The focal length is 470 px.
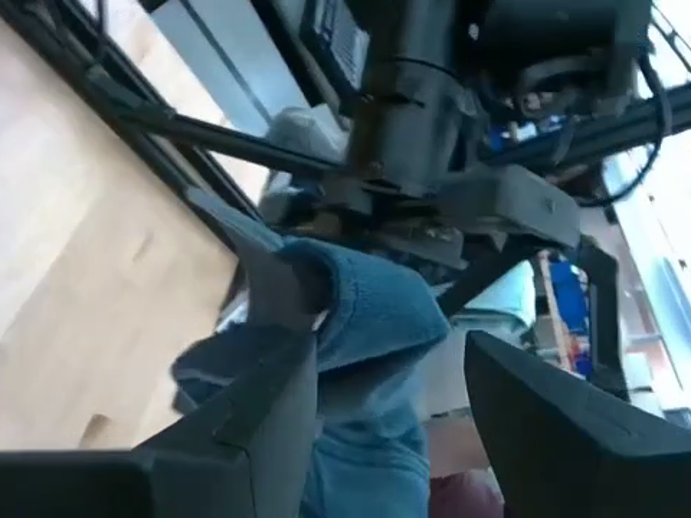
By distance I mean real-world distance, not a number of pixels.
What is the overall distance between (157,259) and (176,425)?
45.9cm

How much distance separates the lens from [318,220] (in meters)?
0.25

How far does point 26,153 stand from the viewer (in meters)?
0.39

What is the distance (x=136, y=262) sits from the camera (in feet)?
1.52

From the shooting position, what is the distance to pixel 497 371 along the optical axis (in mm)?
85

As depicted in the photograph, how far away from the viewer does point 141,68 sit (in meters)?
0.53

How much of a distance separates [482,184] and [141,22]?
0.56 meters

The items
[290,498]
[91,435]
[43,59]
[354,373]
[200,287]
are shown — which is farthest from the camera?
[200,287]

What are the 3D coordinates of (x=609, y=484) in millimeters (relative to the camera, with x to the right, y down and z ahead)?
(32, 27, 55)

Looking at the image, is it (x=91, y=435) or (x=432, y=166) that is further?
(x=91, y=435)

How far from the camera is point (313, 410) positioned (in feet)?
0.31

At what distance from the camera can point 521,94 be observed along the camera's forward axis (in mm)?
223

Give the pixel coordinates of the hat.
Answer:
[360,311]

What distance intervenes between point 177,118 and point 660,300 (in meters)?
4.23

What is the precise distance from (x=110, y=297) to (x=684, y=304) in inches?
170.53

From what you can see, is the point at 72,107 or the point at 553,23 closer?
the point at 553,23

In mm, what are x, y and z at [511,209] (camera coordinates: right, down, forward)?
(57, -17, 161)

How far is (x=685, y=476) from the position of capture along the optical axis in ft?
0.15
